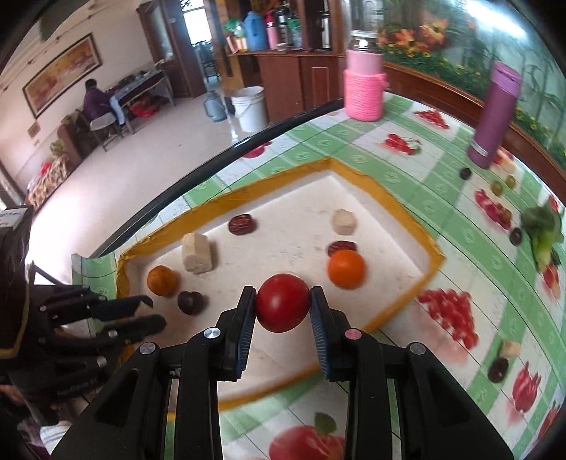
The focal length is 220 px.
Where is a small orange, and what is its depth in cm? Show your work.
Position in the image: (346, 265)
Edges: (346, 249), (346, 288)
Size in the image = 288 - 249 = 39 px
Real size ~ 3.4 cm
Depth = focal length * real size / size in the image = 220 * 3.4 / 39 = 19.2 cm
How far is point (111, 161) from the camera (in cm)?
214.7
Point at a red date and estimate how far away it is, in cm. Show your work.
Position in the image: (242, 224)
Edges: (228, 228), (254, 221)
Size in the image = sqrt((254 - 228)**2 + (228 - 221)**2) = 27 px
Real size ~ 3.0 cm
Depth = focal length * real size / size in the image = 220 * 3.0 / 27 = 24.4 cm
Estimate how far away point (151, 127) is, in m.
2.456
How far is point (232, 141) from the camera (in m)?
1.772
